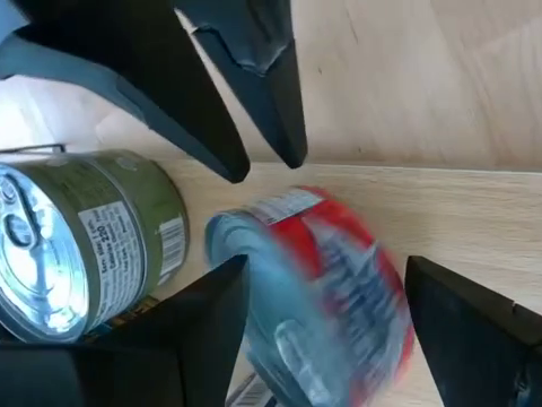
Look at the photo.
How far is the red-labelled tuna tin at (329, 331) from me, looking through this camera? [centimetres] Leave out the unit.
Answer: 11
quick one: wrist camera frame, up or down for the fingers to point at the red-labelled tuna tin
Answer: down
